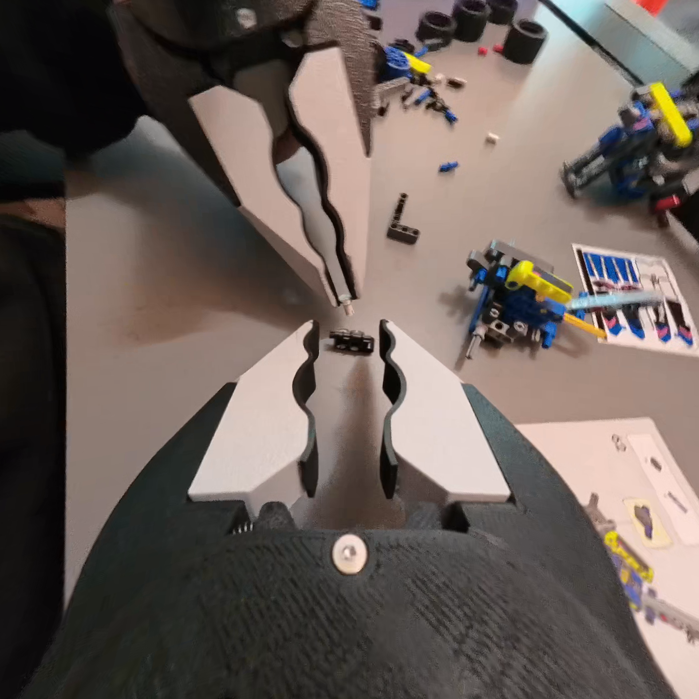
additional distance the black L-beam at pixel x=403, y=234 beyond the small light-grey pin at pixel x=346, y=307	4.7cm
the larger model at pixel x=643, y=151 camera range	21.8cm
real distance the larger model at pixel x=643, y=151 to the spot at pixel x=577, y=131	10.6cm
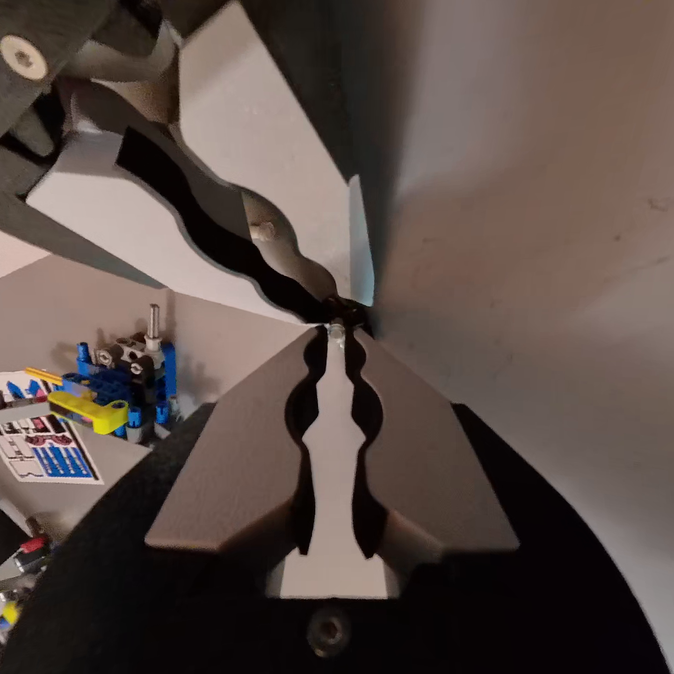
additional distance the spot at pixel x=540, y=311 beyond the spot at pixel x=380, y=451	6.5cm
the spot at pixel x=339, y=575 camera range	22.1cm
real distance the spot at pixel x=546, y=163 to the spot at pixel x=339, y=575	23.4cm
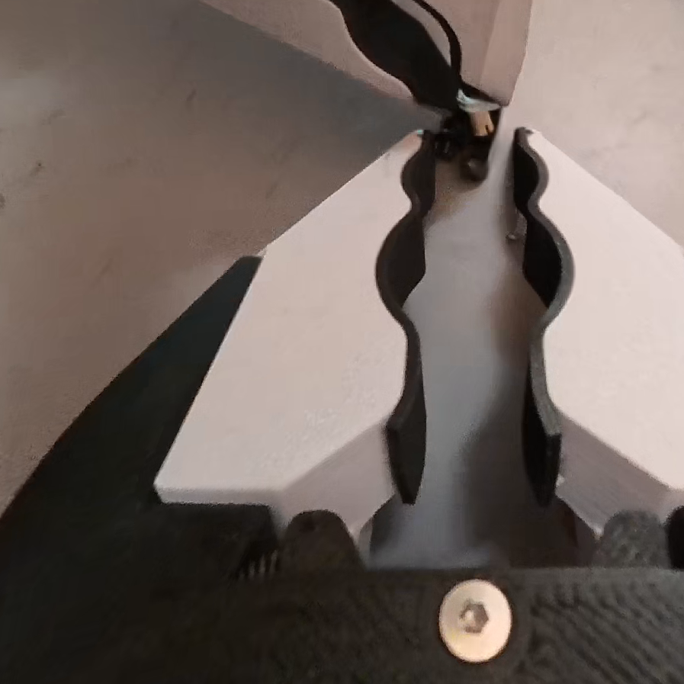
additional distance the spot at pixel x=2, y=170 beyond the spot at pixel x=351, y=37	7.5cm
the spot at pixel x=39, y=181 camera range	17.4cm
real distance the spot at pixel x=92, y=34 to the spot at pixel x=203, y=406	14.2cm
